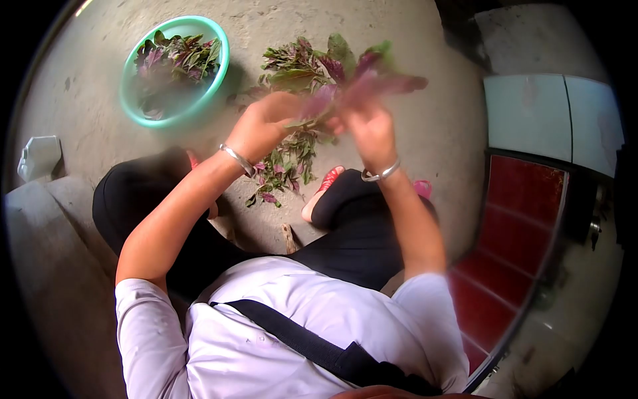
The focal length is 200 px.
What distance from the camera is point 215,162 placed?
19.6 cm

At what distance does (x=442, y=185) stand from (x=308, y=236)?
0.811 m

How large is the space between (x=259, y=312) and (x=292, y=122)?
218 mm

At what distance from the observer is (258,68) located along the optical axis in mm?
543

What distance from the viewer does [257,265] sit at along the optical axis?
0.317 metres

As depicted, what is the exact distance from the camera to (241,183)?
63.0 cm

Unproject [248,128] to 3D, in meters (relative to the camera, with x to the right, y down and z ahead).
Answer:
(-0.077, -0.077, 0.210)

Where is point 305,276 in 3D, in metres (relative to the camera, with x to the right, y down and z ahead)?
(-0.016, 0.107, 0.261)

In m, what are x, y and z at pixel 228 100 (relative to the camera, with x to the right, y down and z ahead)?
(-0.268, -0.292, 0.523)

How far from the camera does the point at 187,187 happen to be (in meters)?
0.183

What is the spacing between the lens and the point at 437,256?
29.3 cm

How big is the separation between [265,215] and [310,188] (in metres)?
0.184

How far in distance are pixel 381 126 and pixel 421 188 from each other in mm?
766

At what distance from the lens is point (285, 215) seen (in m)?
0.714

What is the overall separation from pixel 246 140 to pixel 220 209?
497 millimetres

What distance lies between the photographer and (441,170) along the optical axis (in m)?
0.974

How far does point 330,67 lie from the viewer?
20.5 centimetres
